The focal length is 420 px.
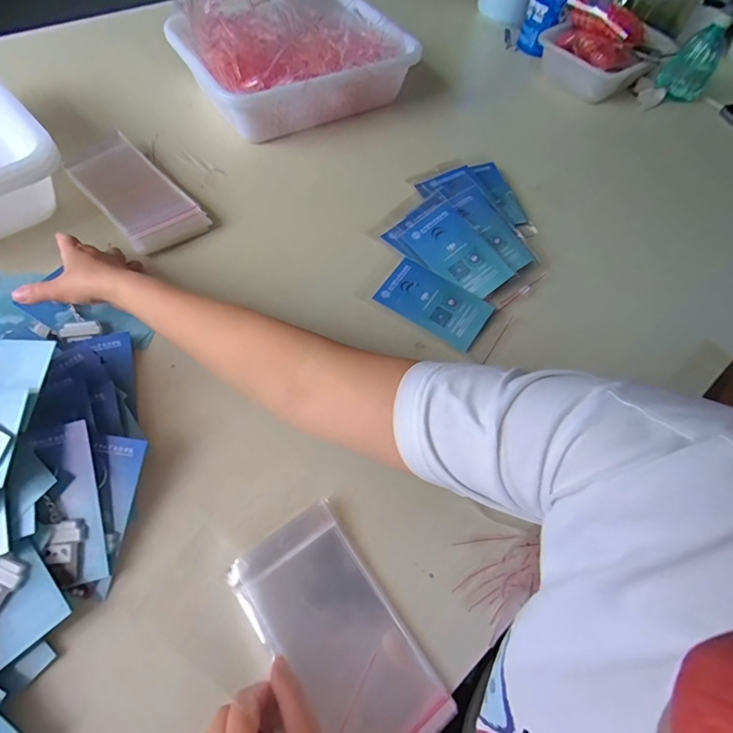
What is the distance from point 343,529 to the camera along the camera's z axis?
0.388 metres

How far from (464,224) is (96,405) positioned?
1.574 feet

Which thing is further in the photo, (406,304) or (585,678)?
(406,304)

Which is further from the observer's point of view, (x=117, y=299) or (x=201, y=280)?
(x=201, y=280)

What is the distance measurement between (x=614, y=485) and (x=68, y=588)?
41.1 centimetres

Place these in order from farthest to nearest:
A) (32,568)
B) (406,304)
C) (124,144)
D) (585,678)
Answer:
(124,144) > (406,304) > (32,568) > (585,678)

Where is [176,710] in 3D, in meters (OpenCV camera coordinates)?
(-0.149, 0.270, 0.325)

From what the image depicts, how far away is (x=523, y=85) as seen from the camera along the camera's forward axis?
92.5cm

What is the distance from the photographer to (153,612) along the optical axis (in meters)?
0.350

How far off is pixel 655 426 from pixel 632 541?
0.182 ft

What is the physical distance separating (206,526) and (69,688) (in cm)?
14.4

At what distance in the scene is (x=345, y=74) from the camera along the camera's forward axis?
628 mm

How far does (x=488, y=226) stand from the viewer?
57.0cm

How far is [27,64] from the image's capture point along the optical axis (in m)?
0.772

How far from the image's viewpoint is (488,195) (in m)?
0.604

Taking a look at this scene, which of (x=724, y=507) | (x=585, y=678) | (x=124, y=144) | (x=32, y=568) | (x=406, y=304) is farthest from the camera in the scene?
(x=124, y=144)

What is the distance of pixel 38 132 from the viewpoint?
49.5 cm

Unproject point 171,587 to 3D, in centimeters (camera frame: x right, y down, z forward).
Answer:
(-16.9, 19.2, 36.1)

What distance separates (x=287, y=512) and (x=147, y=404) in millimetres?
188

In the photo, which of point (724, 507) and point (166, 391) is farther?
point (166, 391)

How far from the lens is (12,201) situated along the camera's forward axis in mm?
516

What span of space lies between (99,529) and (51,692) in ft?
0.381

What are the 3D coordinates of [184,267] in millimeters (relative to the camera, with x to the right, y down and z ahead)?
(-231, -126, 527)
